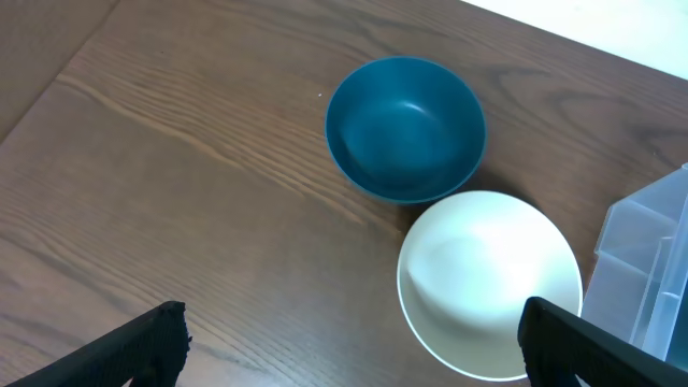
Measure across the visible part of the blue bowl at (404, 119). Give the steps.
Actual size ≈ 16.8 cm
Edges: (350, 74), (460, 184)
Size in the image = √((460 − 350)² + (184 − 74)²) = 156 px
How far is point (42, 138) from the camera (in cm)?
43.4
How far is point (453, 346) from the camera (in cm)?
33.0
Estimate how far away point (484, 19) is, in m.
0.479
